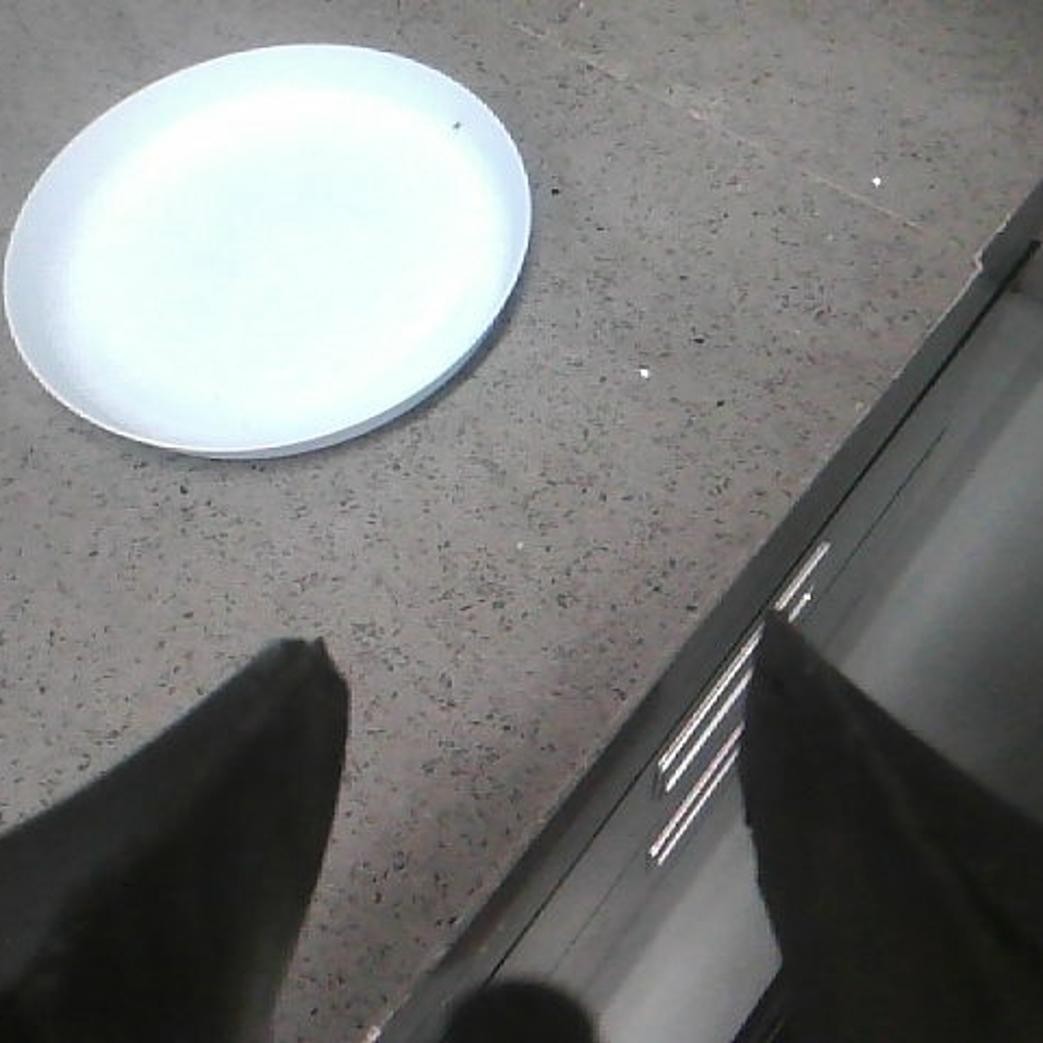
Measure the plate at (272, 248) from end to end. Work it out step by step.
Actual span ≈ 18.3 cm
Edge pixels: (7, 252), (524, 252)
Span in pixels = 524 − 7 = 517 px
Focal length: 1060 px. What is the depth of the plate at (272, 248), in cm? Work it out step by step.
Depth = focal length × actual span / span in pixels = 1060 × 18.3 / 517 = 37.5 cm
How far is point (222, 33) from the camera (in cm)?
45.7
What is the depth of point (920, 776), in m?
0.088
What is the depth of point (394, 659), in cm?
31.3
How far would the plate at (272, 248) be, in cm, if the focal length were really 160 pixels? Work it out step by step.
Depth = focal length × actual span / span in pixels = 160 × 18.3 / 517 = 5.7 cm
